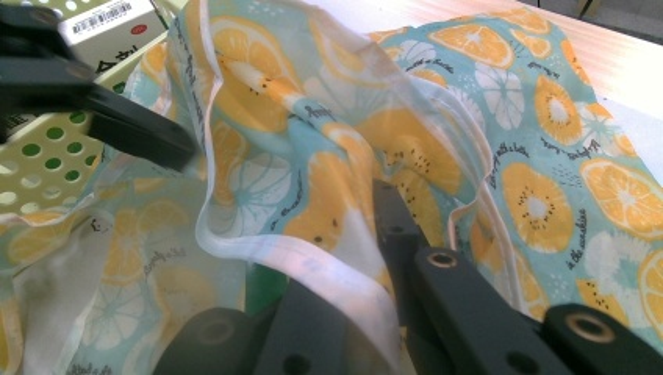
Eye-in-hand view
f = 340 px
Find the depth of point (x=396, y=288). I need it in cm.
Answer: From the viewpoint of this photo, point (x=396, y=288) is 8 cm away.
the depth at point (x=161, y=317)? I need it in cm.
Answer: Seen from the camera, point (x=161, y=317) lies at a depth of 20 cm.
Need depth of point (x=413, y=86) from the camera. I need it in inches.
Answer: The range from the camera to point (x=413, y=86) is 6 in.
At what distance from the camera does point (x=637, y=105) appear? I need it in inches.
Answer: The distance between the lens and point (x=637, y=105) is 10 in.
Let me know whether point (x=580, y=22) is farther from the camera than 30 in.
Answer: No.
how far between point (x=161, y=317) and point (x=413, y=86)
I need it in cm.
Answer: The direct distance between point (x=161, y=317) and point (x=413, y=86) works out to 19 cm.
